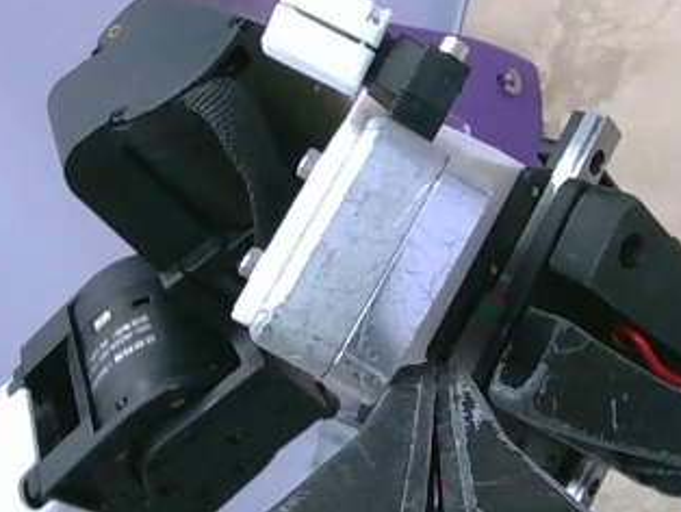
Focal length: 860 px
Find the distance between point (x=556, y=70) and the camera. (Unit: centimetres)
Around 61.8 centimetres.

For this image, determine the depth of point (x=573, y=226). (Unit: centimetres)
Roughly 17.7 centimetres from the viewpoint.

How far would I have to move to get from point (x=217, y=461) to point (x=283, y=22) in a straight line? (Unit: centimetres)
It's about 15.7 centimetres.

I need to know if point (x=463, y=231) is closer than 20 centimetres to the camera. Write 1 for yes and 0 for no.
1

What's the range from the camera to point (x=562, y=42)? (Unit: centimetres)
Close to 61.7 centimetres.

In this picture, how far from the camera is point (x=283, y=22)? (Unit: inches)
I'd estimate 5.7 inches.

